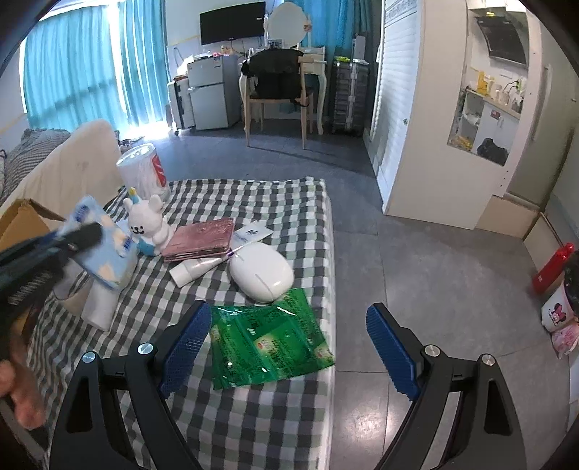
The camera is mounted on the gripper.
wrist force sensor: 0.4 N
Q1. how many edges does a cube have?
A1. A cube has 12 edges.

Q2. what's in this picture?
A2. A gripper's dark jaws reach toward a checked tabletop holding a green packet, a white rounded object, a small white toy figure and a can, with a room behind.

Q3. Need to know the nearer one: the green packet near (267, 343) or the white bunny toy near (146, 223).
A3. Weighing the green packet near (267, 343) against the white bunny toy near (146, 223) for camera distance, the nearer is the green packet.

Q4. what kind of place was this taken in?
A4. It's indoors, in a lived-in room with a grey tiled floor and blue curtains.

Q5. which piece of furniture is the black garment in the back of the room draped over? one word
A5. Chair

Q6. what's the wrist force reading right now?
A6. The wrist force sensor reads 0.4 N.

